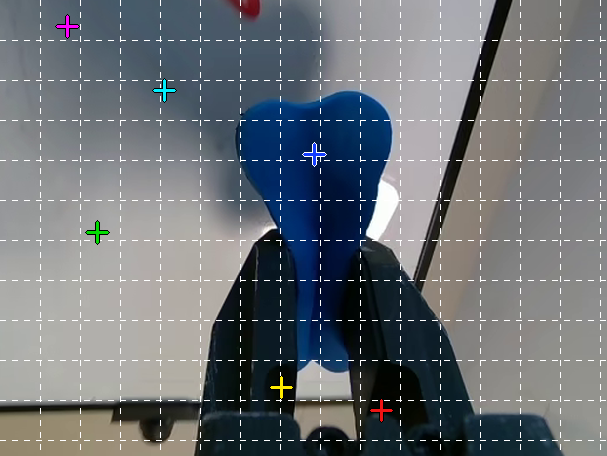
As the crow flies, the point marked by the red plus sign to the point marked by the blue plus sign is 5.4 cm.
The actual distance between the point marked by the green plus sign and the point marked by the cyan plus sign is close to 5.5 cm.
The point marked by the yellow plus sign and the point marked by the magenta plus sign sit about 11.4 cm from each other.
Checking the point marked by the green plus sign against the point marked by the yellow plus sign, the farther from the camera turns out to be the point marked by the green plus sign.
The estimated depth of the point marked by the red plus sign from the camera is 8.7 cm.
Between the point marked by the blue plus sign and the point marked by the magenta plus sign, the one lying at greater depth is the point marked by the magenta plus sign.
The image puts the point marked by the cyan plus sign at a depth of 13.8 cm.
